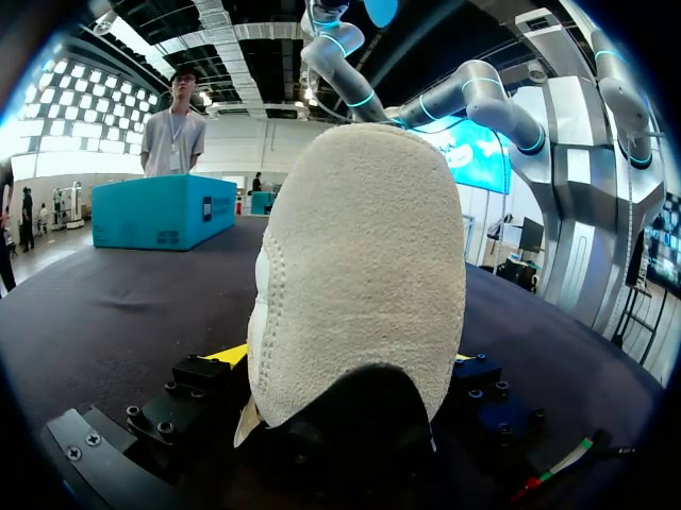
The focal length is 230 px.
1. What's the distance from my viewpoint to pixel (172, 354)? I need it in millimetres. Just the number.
116
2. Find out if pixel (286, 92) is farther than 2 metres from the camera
Yes
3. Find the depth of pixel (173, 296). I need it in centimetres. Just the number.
18.9
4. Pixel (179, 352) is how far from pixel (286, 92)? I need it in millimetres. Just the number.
6494
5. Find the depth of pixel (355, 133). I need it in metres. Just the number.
0.060
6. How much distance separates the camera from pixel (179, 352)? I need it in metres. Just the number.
0.120
